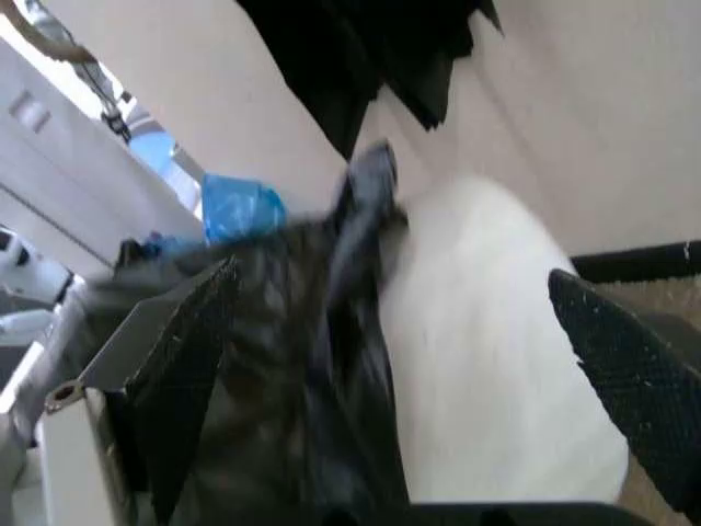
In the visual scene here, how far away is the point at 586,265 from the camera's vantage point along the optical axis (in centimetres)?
56.5
